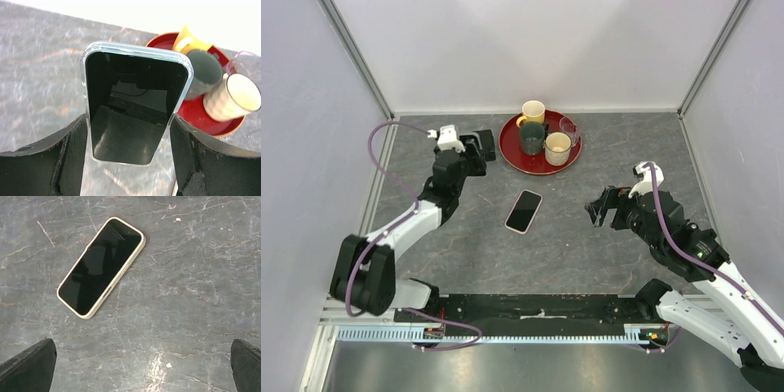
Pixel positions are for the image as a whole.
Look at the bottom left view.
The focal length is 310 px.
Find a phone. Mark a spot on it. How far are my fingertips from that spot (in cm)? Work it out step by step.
Where the fingertips would meet: pixel (142, 346), depth ≈ 14.9 cm
Phone: pixel (101, 267), depth ≈ 45.1 cm
Ahead = object depth - fingertip depth = 45.1 - 14.9 = 30.2 cm
Right of the fingertips ≈ -6.3 cm
Down from the fingertips ≈ -7.3 cm
Distance = √(ahead² + right² + down²) = √(30.2² + (-6.3)² + (-7.3)²) = 31.7 cm
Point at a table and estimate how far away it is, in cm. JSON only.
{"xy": [251, 255], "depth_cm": 38.9}
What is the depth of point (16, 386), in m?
0.104
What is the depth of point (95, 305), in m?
0.438
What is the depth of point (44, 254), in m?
0.511
